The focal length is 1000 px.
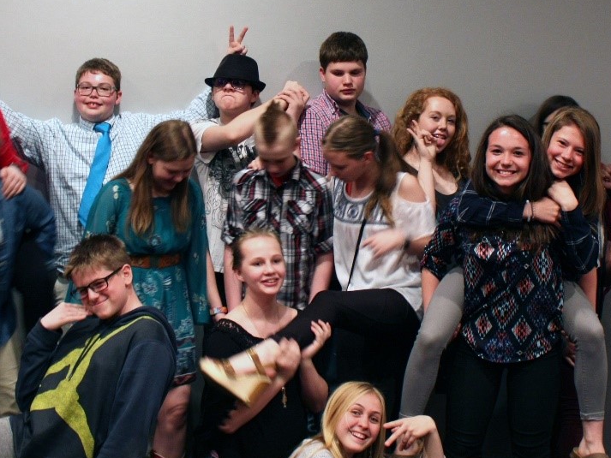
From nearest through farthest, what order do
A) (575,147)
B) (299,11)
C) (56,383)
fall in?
(56,383), (575,147), (299,11)

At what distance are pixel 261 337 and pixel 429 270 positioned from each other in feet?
1.93

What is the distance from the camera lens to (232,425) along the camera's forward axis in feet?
9.81

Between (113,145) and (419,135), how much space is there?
3.66ft

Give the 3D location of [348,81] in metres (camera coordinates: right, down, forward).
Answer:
(0.16, -0.53, 3.65)

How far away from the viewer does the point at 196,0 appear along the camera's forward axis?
3932 millimetres

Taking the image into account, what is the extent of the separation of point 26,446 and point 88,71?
1.55 m

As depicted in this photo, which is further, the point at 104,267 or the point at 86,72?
the point at 86,72

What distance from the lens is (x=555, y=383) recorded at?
10.0 feet

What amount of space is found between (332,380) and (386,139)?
0.81 m

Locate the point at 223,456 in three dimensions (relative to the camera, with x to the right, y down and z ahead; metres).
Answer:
(-0.25, 0.69, 3.05)

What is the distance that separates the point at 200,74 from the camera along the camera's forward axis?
395cm

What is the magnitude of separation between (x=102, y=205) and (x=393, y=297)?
97 centimetres

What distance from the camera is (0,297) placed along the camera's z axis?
3303mm

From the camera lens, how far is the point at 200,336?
3934 mm

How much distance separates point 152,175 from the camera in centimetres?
324

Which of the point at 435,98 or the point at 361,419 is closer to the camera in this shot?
the point at 361,419

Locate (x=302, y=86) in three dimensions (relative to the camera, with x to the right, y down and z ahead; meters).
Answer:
(-0.01, -0.56, 3.97)

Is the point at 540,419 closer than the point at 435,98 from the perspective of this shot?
Yes

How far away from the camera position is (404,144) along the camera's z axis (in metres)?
3.66

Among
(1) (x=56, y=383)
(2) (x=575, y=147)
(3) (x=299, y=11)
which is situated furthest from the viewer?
(3) (x=299, y=11)

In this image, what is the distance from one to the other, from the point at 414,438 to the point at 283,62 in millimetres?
1689

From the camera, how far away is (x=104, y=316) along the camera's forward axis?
9.14 ft
